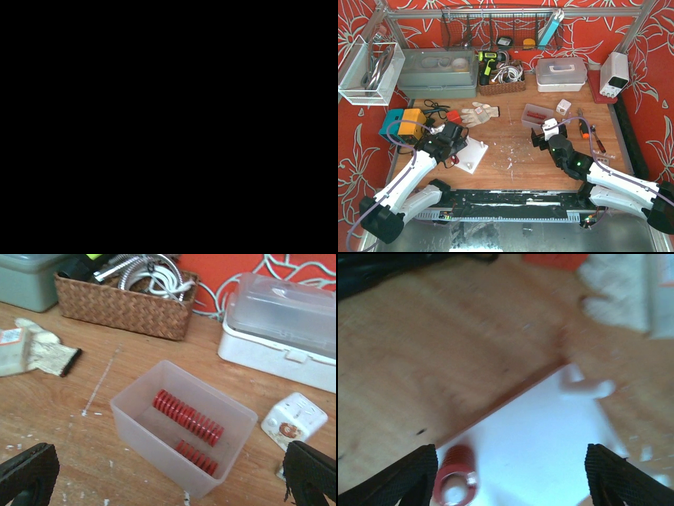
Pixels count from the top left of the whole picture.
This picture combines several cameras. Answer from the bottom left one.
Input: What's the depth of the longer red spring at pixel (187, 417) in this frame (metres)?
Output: about 0.324 m
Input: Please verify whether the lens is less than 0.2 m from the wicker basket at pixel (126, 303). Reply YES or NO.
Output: NO
